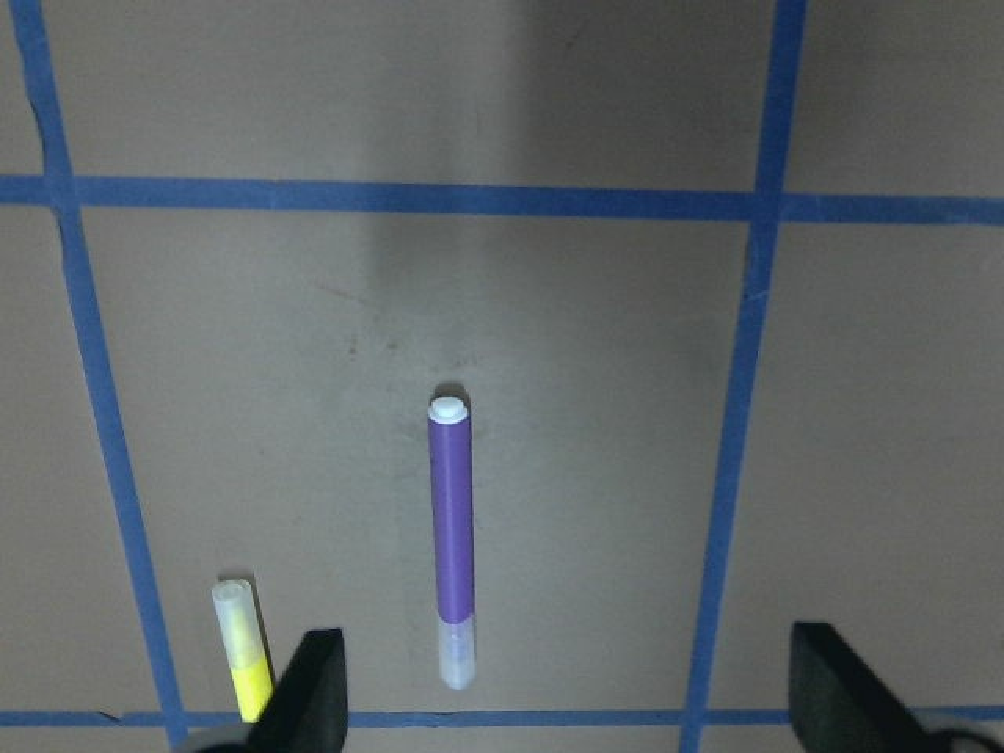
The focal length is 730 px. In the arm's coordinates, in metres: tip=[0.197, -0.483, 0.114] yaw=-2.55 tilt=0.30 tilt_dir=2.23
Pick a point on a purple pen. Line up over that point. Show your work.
Purple pen: pixel (447, 411)
Going straight down, the gripper lands at: (533, 412)
Error right in the image ≈ -0.031 m
Error up in the image ≈ 0.001 m
Image right, in the arm's axes = (cos(yaw), sin(yaw)) = (cos(-2.55), sin(-2.55)) = (-0.830, -0.558)
Image up, in the arm's axes = (-sin(yaw), cos(yaw)) = (0.558, -0.830)
Move = error right × image right + error up × image up = -0.031 × (-0.830, -0.558) + 0.001 × (0.558, -0.830) = (0.026, 0.016) m
Goal = tip + move = (0.197, -0.483) + (0.026, 0.016) = (0.223, -0.467) m
Distance to move = √(0.026² + 0.016²) = 0.031 m
Lined up to begin with (within 0.02 m)? 0.031 ≥ 0.02, so no
